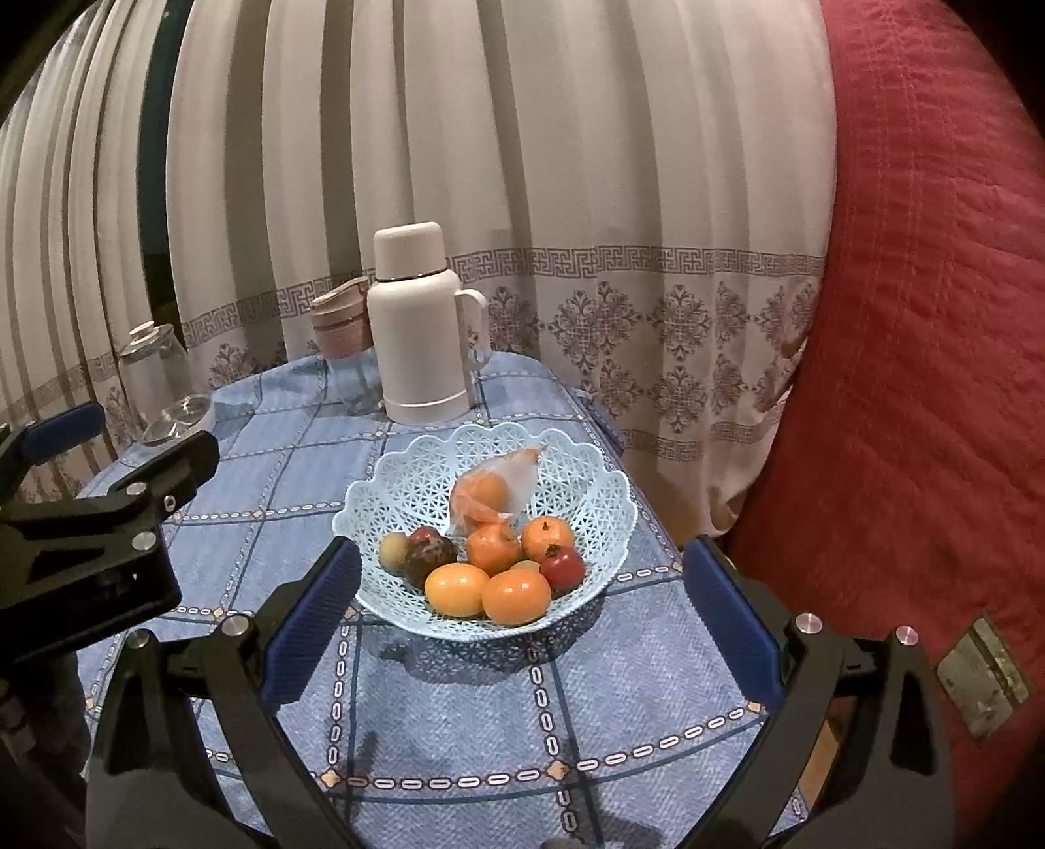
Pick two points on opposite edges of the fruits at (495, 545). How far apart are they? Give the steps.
True size ≈ 3.8 cm
Opposite edges: (467, 560), (516, 535)
Size in the image = √((516 - 467)² + (560 - 535)²) = 55 px
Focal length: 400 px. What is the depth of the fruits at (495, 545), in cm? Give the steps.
Distance = focal length · true size / size in the image = 400 · 3.8 / 55 = 27.6 cm
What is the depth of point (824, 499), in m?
0.74
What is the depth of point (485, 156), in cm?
57.1
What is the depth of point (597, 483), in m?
0.31
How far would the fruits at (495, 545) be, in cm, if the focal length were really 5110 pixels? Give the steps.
Distance = focal length · true size / size in the image = 5110 · 3.8 / 55 = 353.1 cm
